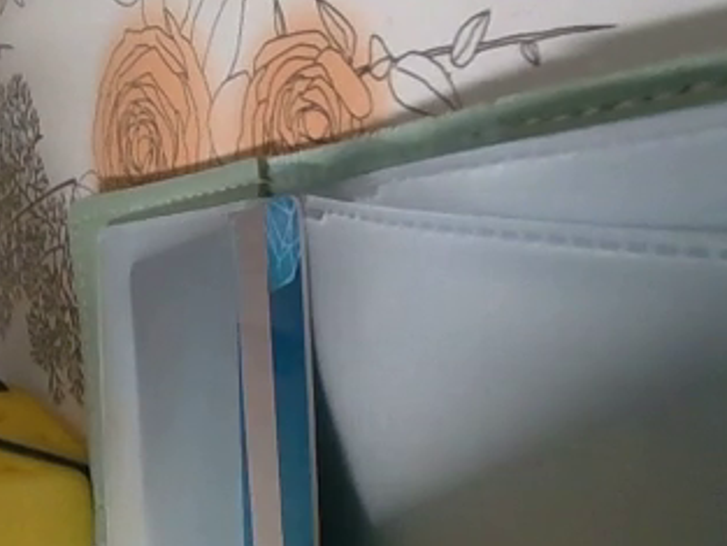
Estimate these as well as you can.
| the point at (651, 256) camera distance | 3 inches |
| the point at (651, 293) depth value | 3 inches |
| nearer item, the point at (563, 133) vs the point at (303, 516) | the point at (563, 133) |
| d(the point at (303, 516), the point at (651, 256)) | 2 inches |
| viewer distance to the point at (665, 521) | 3 inches |
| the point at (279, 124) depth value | 5 inches |
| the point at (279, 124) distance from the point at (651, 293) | 2 inches |
